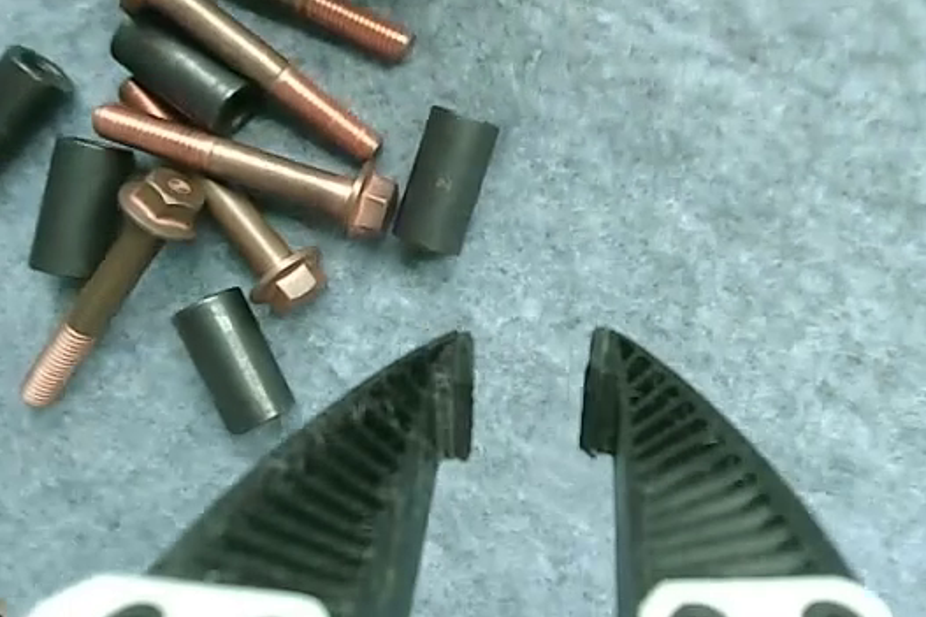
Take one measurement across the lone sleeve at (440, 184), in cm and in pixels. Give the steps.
True size ≈ 1.7 cm
Endpoints: (410, 174), (477, 197)
Size in the image = √((477 − 410)² + (197 − 174)²) = 71 px
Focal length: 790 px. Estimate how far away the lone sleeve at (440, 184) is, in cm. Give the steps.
Distance = focal length × true size / size in the image = 790 × 1.7 / 71 = 18.9 cm
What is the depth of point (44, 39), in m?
0.212
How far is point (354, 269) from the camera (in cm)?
20.6
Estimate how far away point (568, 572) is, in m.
0.203
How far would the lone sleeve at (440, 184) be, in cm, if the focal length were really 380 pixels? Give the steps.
Distance = focal length × true size / size in the image = 380 × 1.7 / 71 = 9.1 cm
